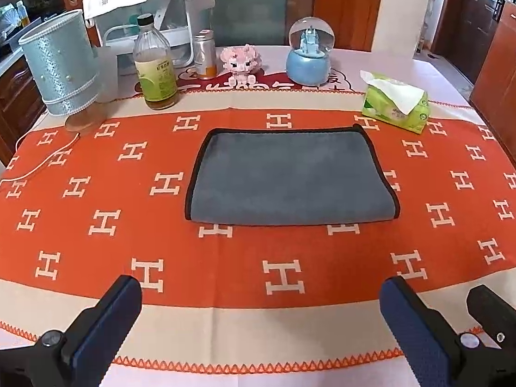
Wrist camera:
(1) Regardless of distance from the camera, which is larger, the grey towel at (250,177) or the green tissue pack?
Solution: The grey towel.
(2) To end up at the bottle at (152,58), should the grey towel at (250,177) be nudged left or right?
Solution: Left.
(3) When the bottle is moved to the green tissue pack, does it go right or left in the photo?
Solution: Right.
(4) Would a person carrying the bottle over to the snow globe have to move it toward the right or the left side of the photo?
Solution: Right.
